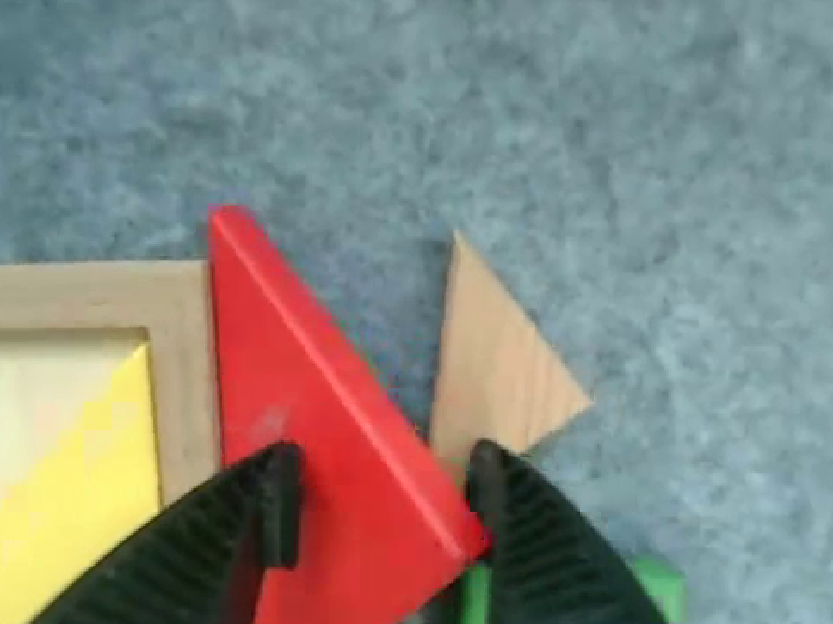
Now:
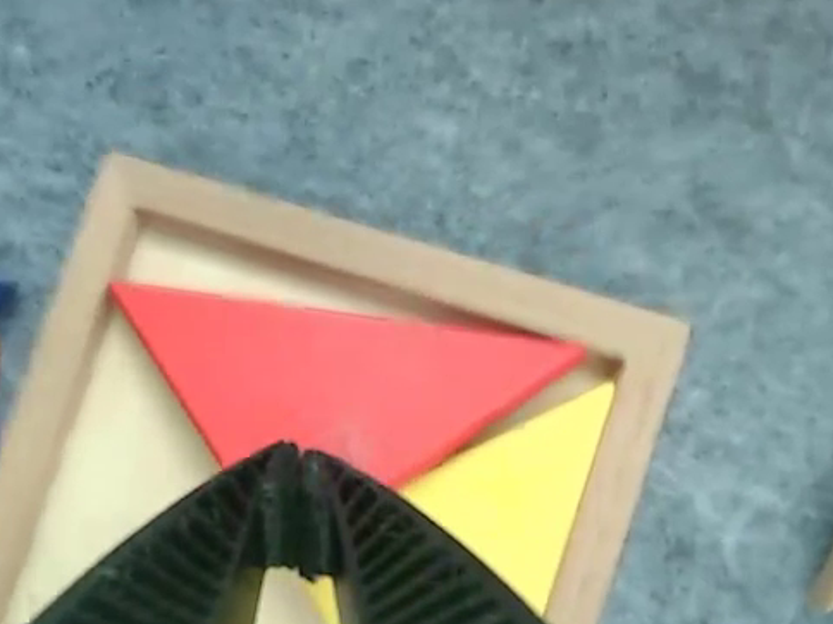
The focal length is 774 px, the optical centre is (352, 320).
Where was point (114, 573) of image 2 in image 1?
on the gripper
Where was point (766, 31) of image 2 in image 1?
out of view
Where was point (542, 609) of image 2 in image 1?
hidden
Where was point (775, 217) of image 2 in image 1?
[251, 96]
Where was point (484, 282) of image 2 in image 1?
out of view
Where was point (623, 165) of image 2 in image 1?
[69, 93]
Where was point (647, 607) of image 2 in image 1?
hidden
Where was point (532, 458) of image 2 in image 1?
[76, 470]
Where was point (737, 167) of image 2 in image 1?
[190, 49]
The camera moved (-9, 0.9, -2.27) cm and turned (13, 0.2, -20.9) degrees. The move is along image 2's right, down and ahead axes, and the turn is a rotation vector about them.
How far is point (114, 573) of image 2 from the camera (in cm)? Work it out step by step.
Same point in image 1: it moves with the camera, so can't triangulate
Estimated depth ≈ 9.2 cm
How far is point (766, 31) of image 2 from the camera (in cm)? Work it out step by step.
Same point in image 1: out of view, so can't triangulate
Estimated depth ≈ 15.5 cm
